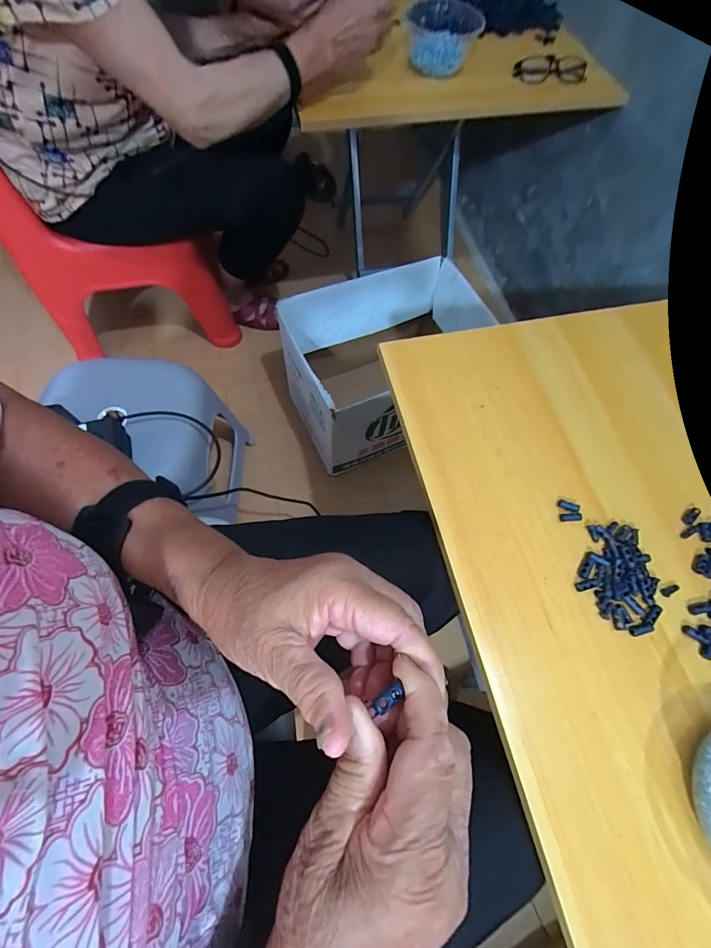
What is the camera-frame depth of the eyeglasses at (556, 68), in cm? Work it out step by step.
Edges: (512, 69), (587, 69)
Physical span across the view: about 14.8 cm
Span in the image = 587 - 512 = 75 px
Focal length: about 380 px
Depth = focal length * physical span / span in the image = 380 * 14.8 / 75 = 75.0 cm
